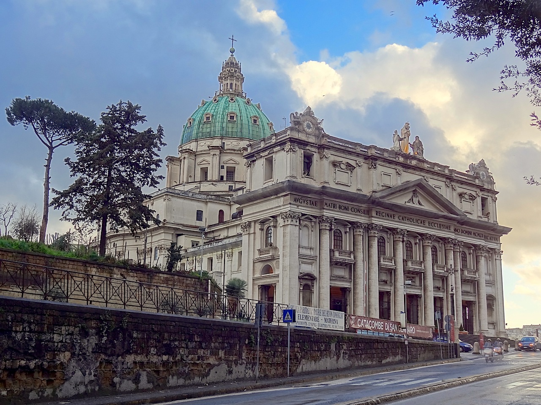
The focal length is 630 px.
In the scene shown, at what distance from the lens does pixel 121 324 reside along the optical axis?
20.5 m

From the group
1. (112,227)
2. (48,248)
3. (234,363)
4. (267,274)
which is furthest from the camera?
(267,274)

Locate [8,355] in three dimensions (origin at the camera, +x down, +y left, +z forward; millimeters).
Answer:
(4218, 7239, 17266)

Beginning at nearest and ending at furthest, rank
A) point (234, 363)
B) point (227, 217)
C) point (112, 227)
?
1. point (234, 363)
2. point (112, 227)
3. point (227, 217)

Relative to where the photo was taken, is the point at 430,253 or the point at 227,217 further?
the point at 227,217

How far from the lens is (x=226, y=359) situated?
2430cm

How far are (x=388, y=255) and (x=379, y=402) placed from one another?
40727 mm

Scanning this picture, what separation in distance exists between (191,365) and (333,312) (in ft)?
42.6

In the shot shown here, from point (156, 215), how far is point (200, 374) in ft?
170

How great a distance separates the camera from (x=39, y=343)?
59.3 ft

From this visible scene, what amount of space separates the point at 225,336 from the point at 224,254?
3950 centimetres

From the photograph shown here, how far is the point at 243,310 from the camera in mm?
29594

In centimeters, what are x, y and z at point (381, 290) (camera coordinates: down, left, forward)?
(791, -1000, 5616)

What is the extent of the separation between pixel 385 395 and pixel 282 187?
34116mm

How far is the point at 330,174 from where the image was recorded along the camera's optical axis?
179 ft

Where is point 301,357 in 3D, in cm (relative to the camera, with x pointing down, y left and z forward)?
(716, -145, 2877)

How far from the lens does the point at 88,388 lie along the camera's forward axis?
1912cm

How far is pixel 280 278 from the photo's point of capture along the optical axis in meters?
50.8

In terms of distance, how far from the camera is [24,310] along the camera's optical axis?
17.8m

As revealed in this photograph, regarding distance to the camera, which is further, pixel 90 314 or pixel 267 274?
pixel 267 274

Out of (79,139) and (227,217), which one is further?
(227,217)

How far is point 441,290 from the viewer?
62.2 m

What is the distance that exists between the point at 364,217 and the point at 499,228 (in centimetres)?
2241
